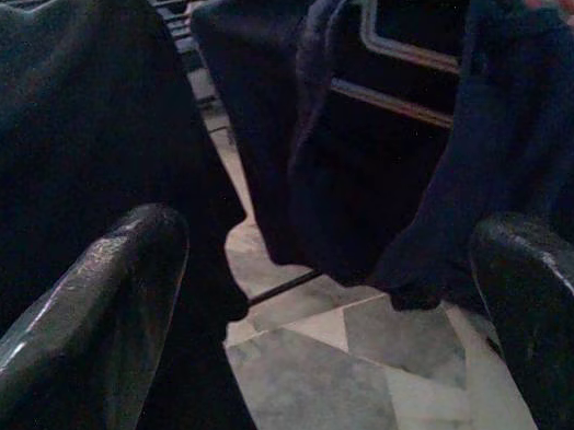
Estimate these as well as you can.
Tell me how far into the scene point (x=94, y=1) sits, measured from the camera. Depth: 280 millimetres.
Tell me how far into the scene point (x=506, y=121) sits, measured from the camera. Depth: 227 millimetres.
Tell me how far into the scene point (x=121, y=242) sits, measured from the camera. Depth: 76 millimetres.
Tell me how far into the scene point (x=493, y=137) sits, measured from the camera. Depth: 230 millimetres.
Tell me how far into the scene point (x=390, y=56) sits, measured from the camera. Depth: 271 millimetres.
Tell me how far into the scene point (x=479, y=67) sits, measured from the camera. Depth: 219 millimetres.
